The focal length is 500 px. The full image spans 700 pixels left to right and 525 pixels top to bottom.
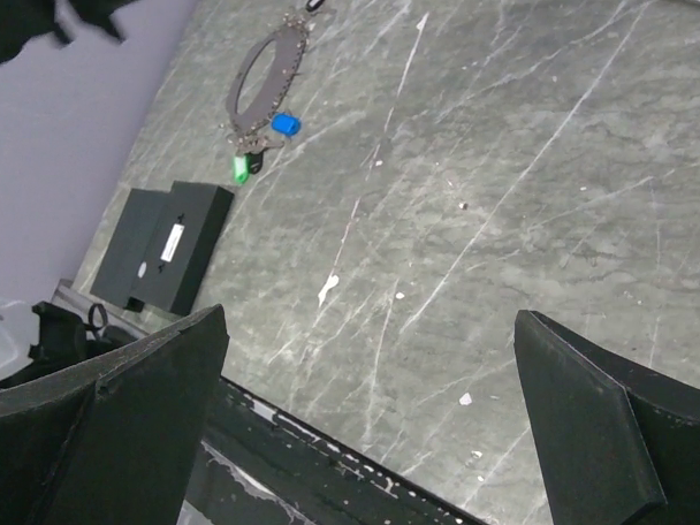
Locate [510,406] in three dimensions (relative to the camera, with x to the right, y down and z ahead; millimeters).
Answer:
(115, 103, 349)

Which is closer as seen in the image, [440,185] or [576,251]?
[576,251]

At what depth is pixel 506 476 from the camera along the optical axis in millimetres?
338

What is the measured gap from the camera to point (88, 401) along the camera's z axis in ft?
0.284

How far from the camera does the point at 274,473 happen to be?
0.455 metres

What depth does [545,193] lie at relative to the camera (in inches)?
14.99

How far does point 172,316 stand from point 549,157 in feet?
1.535

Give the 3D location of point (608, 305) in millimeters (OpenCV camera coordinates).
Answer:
(177, 30, 329)

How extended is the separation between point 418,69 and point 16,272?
0.653m

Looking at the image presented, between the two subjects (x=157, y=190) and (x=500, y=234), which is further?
(x=157, y=190)

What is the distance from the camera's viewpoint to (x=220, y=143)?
0.677 meters

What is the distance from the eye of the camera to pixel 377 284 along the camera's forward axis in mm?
453

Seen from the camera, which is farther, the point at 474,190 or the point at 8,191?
the point at 8,191

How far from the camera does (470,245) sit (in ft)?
1.336

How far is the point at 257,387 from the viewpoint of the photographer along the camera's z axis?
50.4 cm

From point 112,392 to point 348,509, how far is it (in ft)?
1.168

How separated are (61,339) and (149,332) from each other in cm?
12.6

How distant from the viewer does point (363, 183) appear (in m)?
0.500

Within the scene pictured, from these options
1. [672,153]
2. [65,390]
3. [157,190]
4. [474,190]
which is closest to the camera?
[65,390]

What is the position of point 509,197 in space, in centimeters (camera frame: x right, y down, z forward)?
(13.1, -5.3, 39.9)

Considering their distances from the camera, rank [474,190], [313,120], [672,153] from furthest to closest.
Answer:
[313,120], [474,190], [672,153]

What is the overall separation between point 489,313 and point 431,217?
0.106m

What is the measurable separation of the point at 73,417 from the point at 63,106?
830 mm
